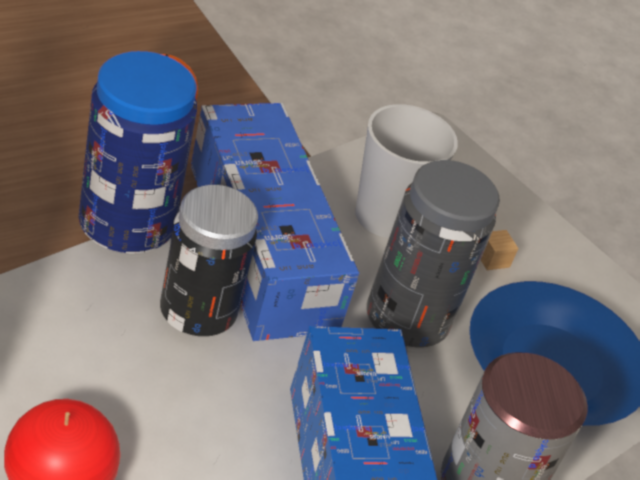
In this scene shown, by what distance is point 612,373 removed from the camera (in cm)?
101.2

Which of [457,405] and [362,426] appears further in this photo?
[457,405]

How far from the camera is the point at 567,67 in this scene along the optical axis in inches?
103.83

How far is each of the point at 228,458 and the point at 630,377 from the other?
340 millimetres

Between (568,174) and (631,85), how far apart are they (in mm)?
388

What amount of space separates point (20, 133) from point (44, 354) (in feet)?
0.821

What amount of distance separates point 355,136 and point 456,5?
1.868 feet

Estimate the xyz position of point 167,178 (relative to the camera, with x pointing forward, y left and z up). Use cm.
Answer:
(95.4, 11.7, 4.7)

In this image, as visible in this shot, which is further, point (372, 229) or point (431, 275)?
point (372, 229)

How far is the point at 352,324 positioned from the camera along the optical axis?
1000 millimetres

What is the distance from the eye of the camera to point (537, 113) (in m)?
2.492

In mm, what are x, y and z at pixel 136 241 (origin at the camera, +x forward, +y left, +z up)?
(988, 146, -1)

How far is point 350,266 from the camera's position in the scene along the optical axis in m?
0.946

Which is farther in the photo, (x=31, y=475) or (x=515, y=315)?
(x=515, y=315)

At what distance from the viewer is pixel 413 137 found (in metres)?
1.080

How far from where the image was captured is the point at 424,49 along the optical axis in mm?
2571

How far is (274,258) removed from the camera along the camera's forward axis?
935 mm
